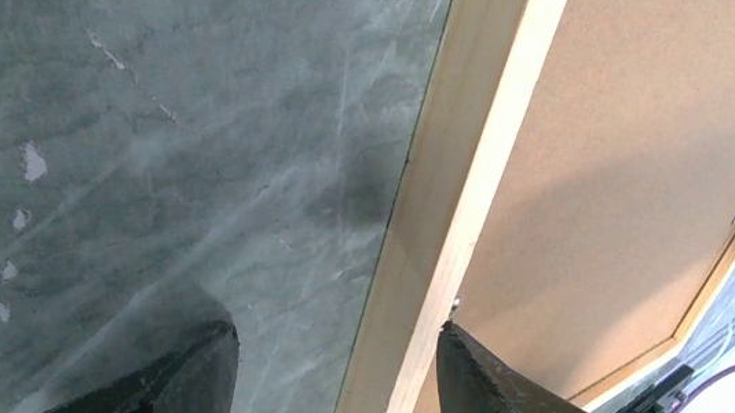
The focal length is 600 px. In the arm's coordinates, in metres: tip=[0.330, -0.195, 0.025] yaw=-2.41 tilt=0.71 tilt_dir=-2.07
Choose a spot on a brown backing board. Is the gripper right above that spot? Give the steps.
Brown backing board: at (716, 15)
Where the gripper would land: (292, 294)
Gap right in the picture ≈ 0.173 m
Gap up in the picture ≈ 0.046 m
Picture right, in the arm's axes = (cos(yaw), sin(yaw)) = (cos(-2.41), sin(-2.41)) = (-0.744, -0.668)
Picture up, in the arm's axes = (-sin(yaw), cos(yaw)) = (0.668, -0.744)
Move = gap right × picture right + gap up × picture up = 0.173 × (-0.744, -0.668) + 0.046 × (0.668, -0.744) = (-0.098, -0.150) m
Goal = tip + move = (0.330, -0.195) + (-0.098, -0.150) = (0.232, -0.345) m
Length of the move = √((-0.098)² + (-0.150)²) = 0.179 m
Lined up (within 0.02 m)? 0.179 ≥ 0.02, so no
